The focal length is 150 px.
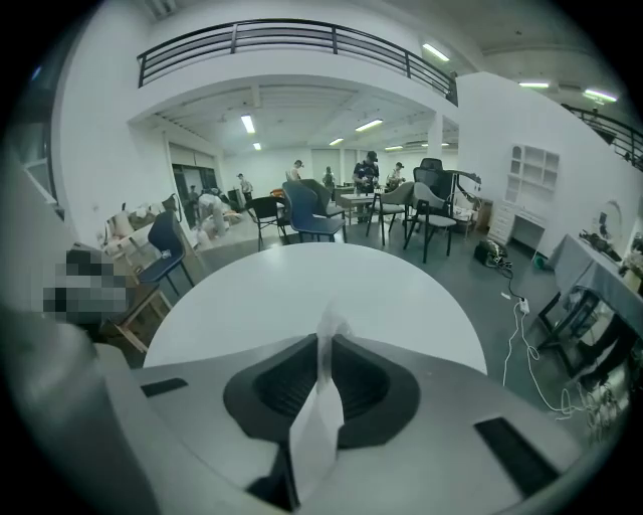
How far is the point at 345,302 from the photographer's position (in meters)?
0.239

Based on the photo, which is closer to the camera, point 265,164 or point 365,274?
point 365,274

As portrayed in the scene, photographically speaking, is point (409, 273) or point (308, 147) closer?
point (409, 273)

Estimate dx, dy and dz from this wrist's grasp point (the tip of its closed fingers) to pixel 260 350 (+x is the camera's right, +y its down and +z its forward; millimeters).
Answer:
(-79, 66, 67)

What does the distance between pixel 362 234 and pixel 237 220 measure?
4.060m

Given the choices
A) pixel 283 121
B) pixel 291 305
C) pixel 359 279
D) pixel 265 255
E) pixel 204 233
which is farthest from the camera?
pixel 283 121

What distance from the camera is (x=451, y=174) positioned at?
195.9cm

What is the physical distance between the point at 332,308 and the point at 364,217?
3.144 m

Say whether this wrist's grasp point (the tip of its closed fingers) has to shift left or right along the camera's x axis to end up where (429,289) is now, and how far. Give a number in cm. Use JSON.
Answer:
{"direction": "right", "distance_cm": 19.6}

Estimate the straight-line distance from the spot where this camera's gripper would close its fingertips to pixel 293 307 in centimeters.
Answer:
13.9

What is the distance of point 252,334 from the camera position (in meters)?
0.195

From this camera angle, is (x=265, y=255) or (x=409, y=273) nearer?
(x=409, y=273)

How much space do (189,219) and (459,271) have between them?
17.811 feet

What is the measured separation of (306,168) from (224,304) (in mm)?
6423

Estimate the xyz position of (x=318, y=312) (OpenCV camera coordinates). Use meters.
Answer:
(-0.011, 0.081, 0.226)

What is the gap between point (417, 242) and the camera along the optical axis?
1966mm

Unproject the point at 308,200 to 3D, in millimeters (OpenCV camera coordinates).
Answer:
(-178, -616, 1517)

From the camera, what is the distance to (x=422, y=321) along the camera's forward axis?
0.193 m

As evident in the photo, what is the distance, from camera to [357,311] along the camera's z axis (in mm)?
222

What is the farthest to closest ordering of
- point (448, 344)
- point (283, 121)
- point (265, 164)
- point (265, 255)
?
point (265, 164), point (283, 121), point (265, 255), point (448, 344)

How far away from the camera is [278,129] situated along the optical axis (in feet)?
12.086

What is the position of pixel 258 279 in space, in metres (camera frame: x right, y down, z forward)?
(-0.141, 0.040, 0.301)

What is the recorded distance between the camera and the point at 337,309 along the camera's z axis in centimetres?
22.8

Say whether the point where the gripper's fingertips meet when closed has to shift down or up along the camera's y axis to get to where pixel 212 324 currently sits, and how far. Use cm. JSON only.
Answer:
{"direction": "down", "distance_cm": 5.4}

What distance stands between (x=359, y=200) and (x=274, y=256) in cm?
248.0

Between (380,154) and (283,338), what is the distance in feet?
23.878

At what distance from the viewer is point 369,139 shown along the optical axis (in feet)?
16.589
